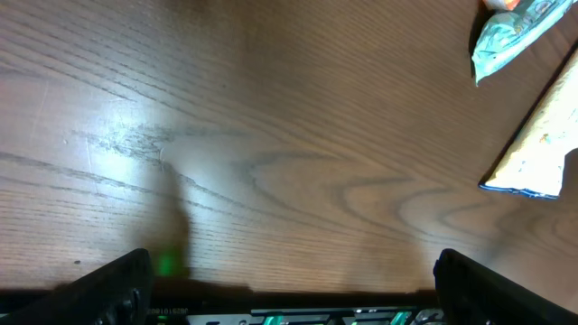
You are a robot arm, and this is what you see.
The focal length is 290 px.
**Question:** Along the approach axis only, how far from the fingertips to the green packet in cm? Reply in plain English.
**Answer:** The forward offset of the green packet from the gripper's fingertips along the approach axis is 22.8 cm.

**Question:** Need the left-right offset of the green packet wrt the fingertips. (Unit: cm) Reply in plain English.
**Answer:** To be in line with the green packet, the fingertips should slide 20.9 cm right.

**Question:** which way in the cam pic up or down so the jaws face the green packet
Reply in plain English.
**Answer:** Judging by the wrist camera, the tool tip reaches alignment with the green packet by moving up.

